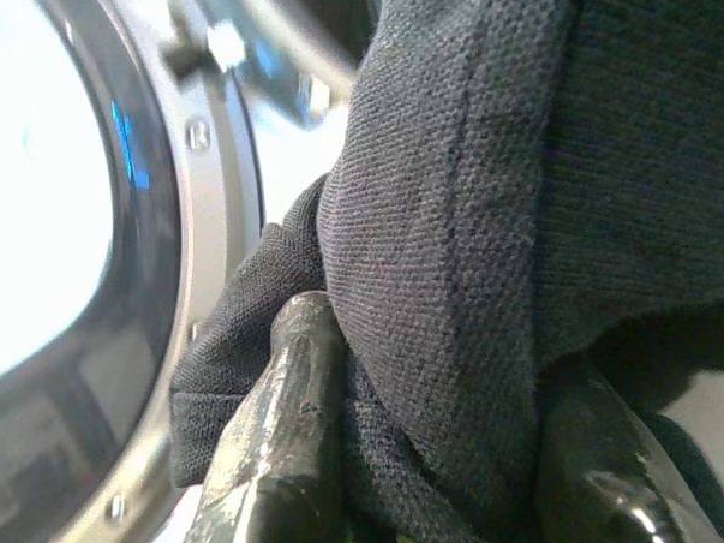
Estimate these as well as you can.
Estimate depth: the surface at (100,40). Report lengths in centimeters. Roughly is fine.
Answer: 22
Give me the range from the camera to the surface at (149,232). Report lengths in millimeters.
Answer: 225
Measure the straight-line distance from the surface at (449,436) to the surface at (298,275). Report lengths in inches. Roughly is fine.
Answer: 2
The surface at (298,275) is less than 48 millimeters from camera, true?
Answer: no
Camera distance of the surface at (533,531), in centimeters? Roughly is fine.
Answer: 6
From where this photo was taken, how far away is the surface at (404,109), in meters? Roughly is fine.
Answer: 0.06
